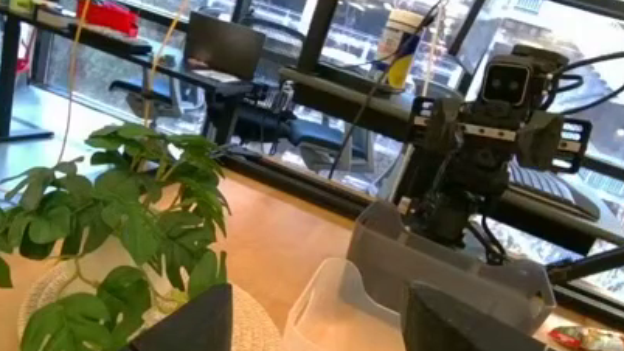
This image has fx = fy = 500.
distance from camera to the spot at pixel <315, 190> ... 82 centimetres
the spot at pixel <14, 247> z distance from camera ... 28 centimetres
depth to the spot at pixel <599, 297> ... 78 centimetres
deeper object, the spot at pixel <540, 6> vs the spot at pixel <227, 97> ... the spot at pixel <540, 6>
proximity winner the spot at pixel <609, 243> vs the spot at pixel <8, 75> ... the spot at pixel <609, 243>
